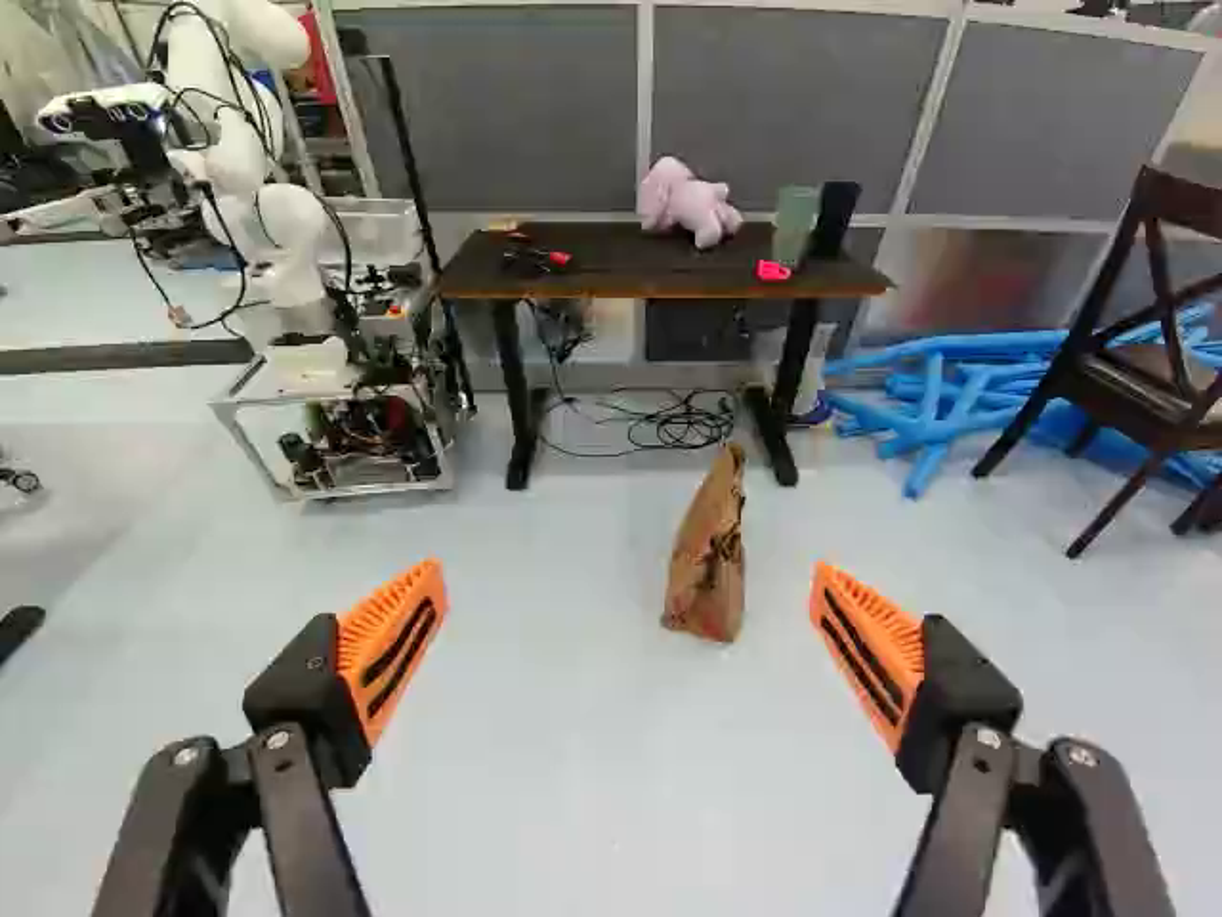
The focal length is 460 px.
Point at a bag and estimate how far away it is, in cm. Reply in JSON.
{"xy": [707, 558], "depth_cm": 97.4}
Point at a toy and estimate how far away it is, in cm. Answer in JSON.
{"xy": [682, 201], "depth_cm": 129.0}
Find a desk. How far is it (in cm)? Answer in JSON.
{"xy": [613, 287], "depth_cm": 106.4}
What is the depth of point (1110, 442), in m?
1.57
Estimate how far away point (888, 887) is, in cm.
74.3
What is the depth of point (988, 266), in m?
1.66
